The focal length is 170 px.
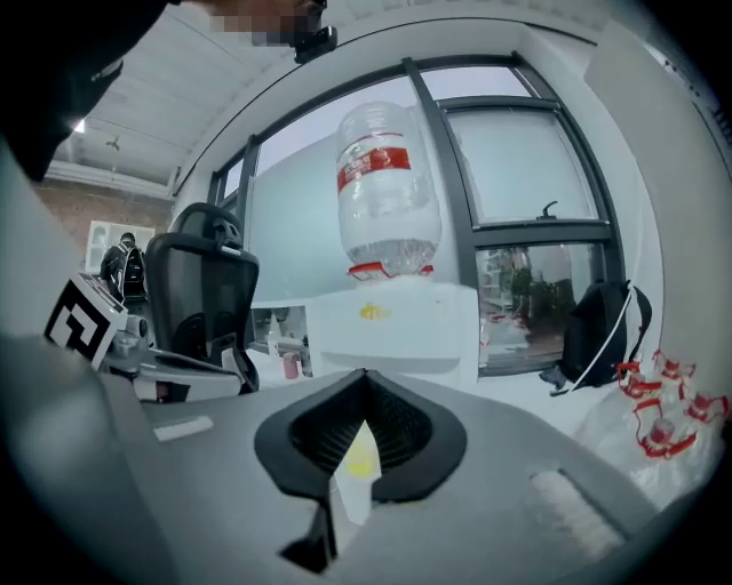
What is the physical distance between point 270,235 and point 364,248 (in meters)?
1.185

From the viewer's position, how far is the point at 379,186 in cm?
29.1

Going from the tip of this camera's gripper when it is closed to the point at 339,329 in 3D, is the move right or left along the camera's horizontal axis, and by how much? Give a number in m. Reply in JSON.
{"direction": "left", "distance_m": 0.038}

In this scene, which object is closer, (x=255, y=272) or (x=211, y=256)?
(x=211, y=256)

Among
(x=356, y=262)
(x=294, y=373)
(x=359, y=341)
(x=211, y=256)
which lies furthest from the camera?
(x=294, y=373)

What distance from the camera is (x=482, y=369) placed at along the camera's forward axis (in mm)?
561

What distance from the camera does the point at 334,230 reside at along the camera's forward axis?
98.2 centimetres

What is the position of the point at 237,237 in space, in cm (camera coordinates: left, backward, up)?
(44.6, -50.7, 18.3)

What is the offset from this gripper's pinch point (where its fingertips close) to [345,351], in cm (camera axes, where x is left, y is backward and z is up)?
(2.6, -17.1, -4.9)

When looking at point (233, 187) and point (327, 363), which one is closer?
point (327, 363)

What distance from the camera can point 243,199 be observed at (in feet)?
4.226

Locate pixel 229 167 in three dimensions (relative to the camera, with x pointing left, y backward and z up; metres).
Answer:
(1.694, -1.544, 1.519)

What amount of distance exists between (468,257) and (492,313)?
1.040ft

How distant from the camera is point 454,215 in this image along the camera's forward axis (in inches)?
26.86

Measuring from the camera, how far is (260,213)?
1.249m

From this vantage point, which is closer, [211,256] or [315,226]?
[211,256]

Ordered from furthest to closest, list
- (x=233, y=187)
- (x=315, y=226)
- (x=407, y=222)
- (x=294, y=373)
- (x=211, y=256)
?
(x=233, y=187), (x=315, y=226), (x=294, y=373), (x=211, y=256), (x=407, y=222)

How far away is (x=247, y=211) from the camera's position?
4.283 ft

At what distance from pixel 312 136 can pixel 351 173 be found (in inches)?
49.59

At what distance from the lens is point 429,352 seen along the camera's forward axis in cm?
22.9

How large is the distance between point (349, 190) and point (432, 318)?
0.941 ft

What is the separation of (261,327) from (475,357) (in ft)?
4.961

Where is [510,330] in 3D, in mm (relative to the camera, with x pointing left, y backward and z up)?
(-724, -709, -206)

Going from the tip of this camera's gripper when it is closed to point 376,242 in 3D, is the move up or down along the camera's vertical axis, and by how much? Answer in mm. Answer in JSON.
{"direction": "up", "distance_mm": 140}

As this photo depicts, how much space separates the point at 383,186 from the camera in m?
0.289

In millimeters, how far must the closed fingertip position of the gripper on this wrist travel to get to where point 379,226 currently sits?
262

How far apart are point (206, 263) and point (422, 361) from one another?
63.1 centimetres
